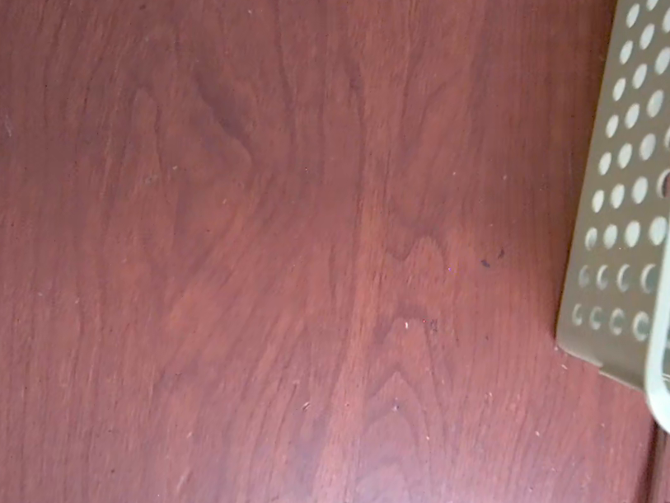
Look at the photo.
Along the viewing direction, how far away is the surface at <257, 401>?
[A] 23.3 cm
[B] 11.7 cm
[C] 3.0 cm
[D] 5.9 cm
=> A
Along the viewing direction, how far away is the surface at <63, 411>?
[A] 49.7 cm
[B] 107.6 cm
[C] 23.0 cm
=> C
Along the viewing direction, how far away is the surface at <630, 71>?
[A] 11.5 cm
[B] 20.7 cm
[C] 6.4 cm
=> B
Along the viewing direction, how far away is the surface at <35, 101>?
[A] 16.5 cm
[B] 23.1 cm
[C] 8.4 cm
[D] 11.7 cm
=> B
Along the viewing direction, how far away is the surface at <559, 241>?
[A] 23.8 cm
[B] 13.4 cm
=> A
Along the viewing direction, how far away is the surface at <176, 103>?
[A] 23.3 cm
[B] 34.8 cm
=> A
